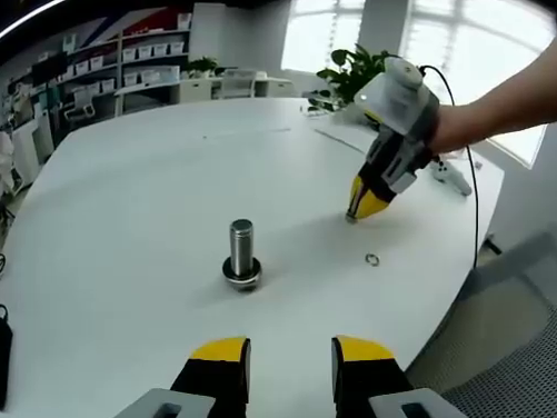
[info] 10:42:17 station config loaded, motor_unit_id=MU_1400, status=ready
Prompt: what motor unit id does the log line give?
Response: the motor unit id in the log is MU_1400.

Prompt: am i right that the spot at pixel (123, 349) is further from camera than the spot at pixel (375, 206)
Yes or no?
Response: no

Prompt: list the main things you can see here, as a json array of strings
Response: ["white table", "upright metal bolt", "small metal ring", "hand-held gripper with yellow tips", "person's arm", "gripper fingers with yellow tips", "black cable", "green plant", "shelves with white bins", "windows", "game controller"]

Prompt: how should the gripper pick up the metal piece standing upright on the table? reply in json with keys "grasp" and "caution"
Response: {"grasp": "close the fingers around the upright shaft from both sides, then lift straight up", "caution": "line up before closing so it doesn't get knocked over"}

Prompt: What's the distance to the threaded stud at (242, 255) from the camera position in mm?
Response: The threaded stud at (242, 255) has a depth from the camera of 191 millimetres.

Prompt: distance camera the spot at pixel (230, 316)
(in mm)
Response: The spot at pixel (230, 316) sits 187 millimetres from the camera.

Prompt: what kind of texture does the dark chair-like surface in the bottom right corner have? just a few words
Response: a fine mesh texture

Prompt: hey which is further back, the spot at pixel (192, 130) or the spot at pixel (440, 309)
Response: Of the spot at pixel (192, 130) and the spot at pixel (440, 309), the more remote from the camera is the spot at pixel (192, 130).

